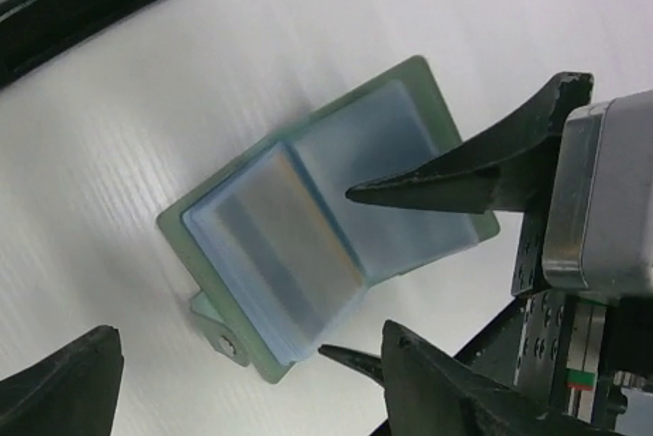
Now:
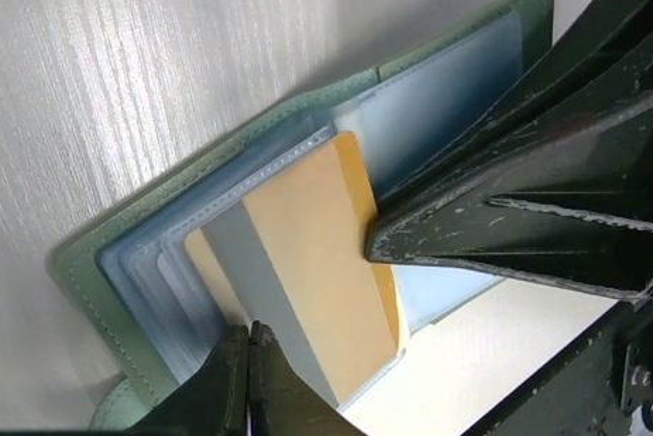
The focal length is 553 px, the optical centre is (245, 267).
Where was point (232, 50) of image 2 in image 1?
[156, 153]
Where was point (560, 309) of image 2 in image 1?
[477, 285]
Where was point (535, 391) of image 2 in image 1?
[478, 353]
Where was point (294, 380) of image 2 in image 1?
on the gripper
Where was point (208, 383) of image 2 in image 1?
on the gripper
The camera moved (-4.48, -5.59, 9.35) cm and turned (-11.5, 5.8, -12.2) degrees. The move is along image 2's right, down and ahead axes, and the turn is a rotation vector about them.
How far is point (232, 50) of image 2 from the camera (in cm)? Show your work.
In image 1: (156, 153)
Lens distortion: small
Corrected for the turn = (156, 153) rotated by (11.5, -5.8, 12.2) degrees = (131, 3)
Shift in x = 131 - 232 = -101 px
Pixels from centre = 131 - 245 = -114 px
Depth = (focal length * move right - pixels from centre * move ahead) / shift = (553 * (-4.48) - (-114) * 9.35) / (-101) = (-2477.44 - (-1065.9)) / (-101) = -1411.54 / (-101) = 14.0 cm
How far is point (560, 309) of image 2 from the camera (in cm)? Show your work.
In image 1: (477, 285)
Lens distortion: small
Corrected for the turn = (477, 285) rotated by (11.5, -5.8, 12.2) degrees = (418, 217)
Shift in x = 418 - 560 = -142 px
Pixels from centre = 418 - 245 = 173 px
Depth = (focal length * move right - pixels from centre * move ahead) / shift = (553 * (-4.48) - 173 * 9.35) / (-142) = (-2477.44 - 1617.55) / (-142) = -4094.99 / (-142) = 28.8 cm
